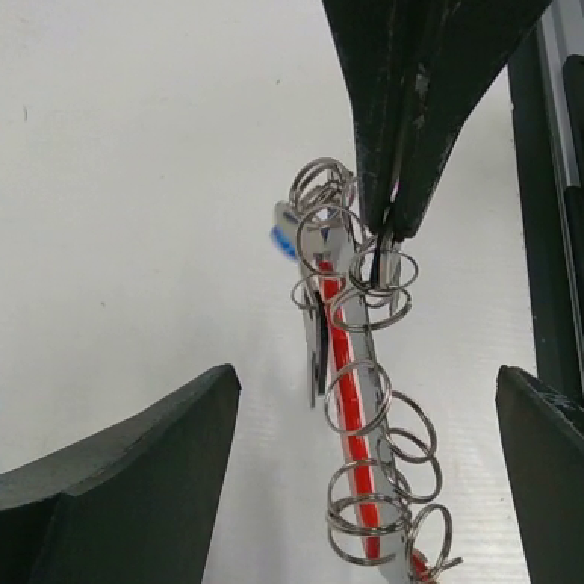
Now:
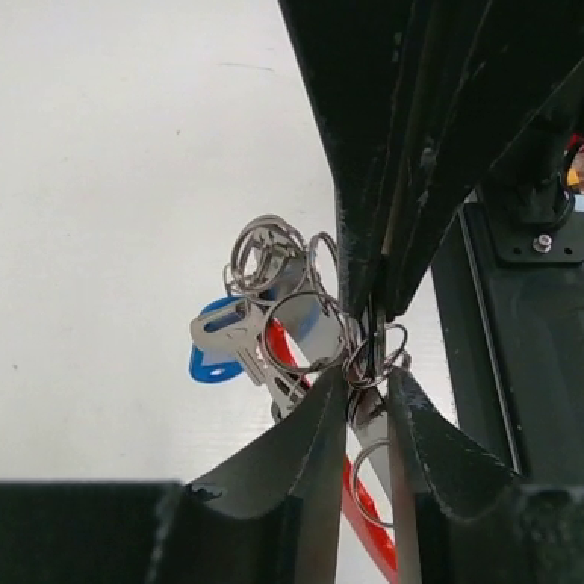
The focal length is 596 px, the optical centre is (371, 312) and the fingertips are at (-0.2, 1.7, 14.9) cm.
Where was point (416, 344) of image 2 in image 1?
[504, 327]
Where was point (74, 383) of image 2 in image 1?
[157, 327]
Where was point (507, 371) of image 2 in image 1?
out of view
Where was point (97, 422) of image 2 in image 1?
[176, 369]
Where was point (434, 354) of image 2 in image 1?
[523, 341]
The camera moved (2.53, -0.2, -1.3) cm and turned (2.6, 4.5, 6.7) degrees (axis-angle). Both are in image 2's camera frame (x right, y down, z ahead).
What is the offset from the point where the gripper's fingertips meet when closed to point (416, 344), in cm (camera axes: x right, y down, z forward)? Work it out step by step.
Match in image 1: (504, 327)
Lens distortion: small
Corrected for the turn = (504, 327) rotated by (-2.6, -4.5, -6.7) degrees = (458, 341)
Disparity in x = 458 - 416 = 42 px
Pixels from centre = 458 - 371 = 87 px
Depth = (focal length · move right - pixels from centre · move ahead) / disparity = (596 · 2.53 - 87 · (-1.3)) / 42 = (1507.88 - (-113.1)) / 42 = 1620.98 / 42 = 38.6 cm
Right of the camera = (x - centre x) · depth / focal length = (416 - 371) · 38.6 / 596 = 2.9 cm
Down from the camera = (y - centre y) · depth / focal length = (344 - 312) · 38.6 / 596 = 2.1 cm
Offset = (right, down, depth) - fingertips = (2.9, 2.1, 38.6) - (-0.2, 1.7, 14.9) = (3.1, 0.4, 23.7) cm
Between the fingers? no
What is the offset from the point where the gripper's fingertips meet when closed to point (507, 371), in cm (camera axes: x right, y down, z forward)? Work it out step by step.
Match in image 1: out of view, so can't triangulate
Depth by eye ≈ 38.5 cm
Right of the camera = (x - centre x) · depth / focal length = (507 - 371) · 38.5 / 596 = 8.8 cm
Down from the camera = (y - centre y) · depth / focal length = (371 - 312) · 38.5 / 596 = 3.8 cm
Offset = (right, down, depth) - fingertips = (8.8, 3.8, 38.5) - (-0.2, 1.7, 14.9) = (9.0, 2.1, 23.6) cm
Between the fingers? no
